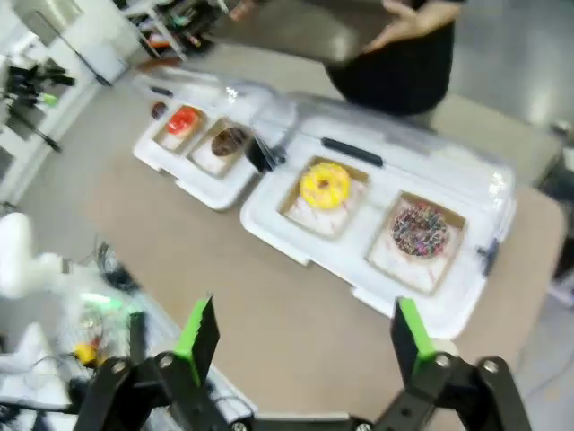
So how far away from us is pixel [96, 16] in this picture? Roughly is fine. 277cm
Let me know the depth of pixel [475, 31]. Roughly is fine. 181cm
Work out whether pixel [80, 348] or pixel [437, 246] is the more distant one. pixel [80, 348]
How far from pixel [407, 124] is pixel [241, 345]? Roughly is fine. 47cm
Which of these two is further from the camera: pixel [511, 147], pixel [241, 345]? pixel [511, 147]
